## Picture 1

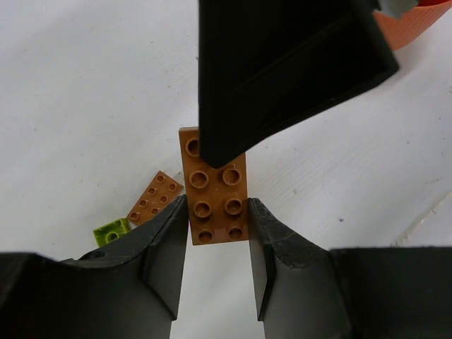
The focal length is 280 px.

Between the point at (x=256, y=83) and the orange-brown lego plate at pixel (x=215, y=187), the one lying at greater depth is the orange-brown lego plate at pixel (x=215, y=187).
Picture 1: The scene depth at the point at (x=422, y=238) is 305 mm.
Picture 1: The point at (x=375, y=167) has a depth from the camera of 319 mm.
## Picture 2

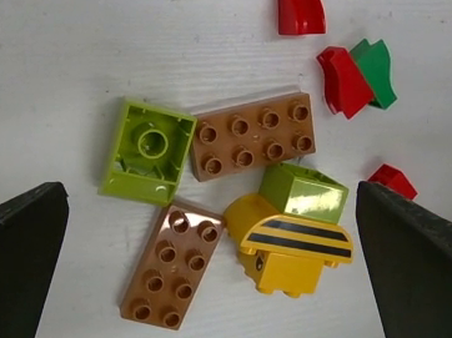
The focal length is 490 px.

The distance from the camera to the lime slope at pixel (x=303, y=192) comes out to 232 mm.
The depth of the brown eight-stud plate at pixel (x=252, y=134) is 239 mm.
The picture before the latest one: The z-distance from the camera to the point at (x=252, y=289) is 295 mm.
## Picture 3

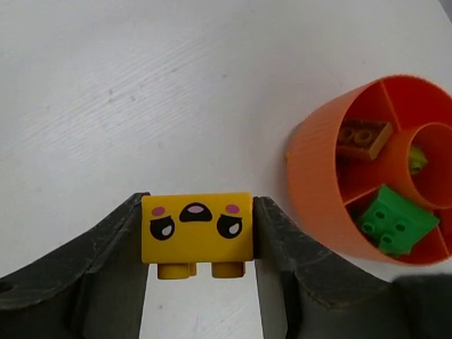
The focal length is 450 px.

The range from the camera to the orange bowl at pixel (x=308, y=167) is 348 mm.
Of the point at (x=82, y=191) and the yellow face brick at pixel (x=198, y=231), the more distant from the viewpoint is the point at (x=82, y=191).
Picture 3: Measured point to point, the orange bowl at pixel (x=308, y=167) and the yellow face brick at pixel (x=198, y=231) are 233 mm apart.
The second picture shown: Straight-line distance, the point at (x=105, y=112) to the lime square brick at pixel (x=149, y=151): 29 mm.
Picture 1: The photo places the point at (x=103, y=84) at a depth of 331 mm.
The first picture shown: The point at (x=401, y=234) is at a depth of 306 mm.
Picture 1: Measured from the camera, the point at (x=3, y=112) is 323 mm away.
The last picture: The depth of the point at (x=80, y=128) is 350 mm.
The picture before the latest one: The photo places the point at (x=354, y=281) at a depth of 296 mm.
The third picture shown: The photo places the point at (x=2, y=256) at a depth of 322 mm.
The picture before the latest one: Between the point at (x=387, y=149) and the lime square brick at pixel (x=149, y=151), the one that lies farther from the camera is the point at (x=387, y=149).
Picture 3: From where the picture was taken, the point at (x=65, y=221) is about 340 mm away.
